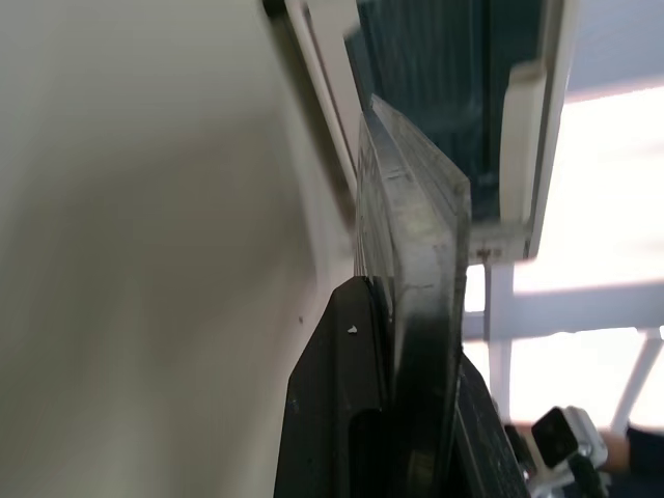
Comparing pixel <310, 204> and pixel <343, 336>, the smaller distance from the camera belongs to pixel <343, 336>.
In this image, the depth of pixel <408, 218> is roughly 6.1 centimeters.
Of pixel <341, 302> and pixel <561, 440>, the more remote from the camera is pixel <561, 440>.
Along the camera's viewing axis, pixel <354, 368> is 6.6 centimeters out.
From the lens, pixel <552, 448> is about 33.0 centimeters away.
The vector from pixel <343, 336> to pixel <408, 218> has a length of 2.4 centimeters.
The actual distance between pixel <354, 368> and pixel <310, 204> is close to 26.1 centimeters.
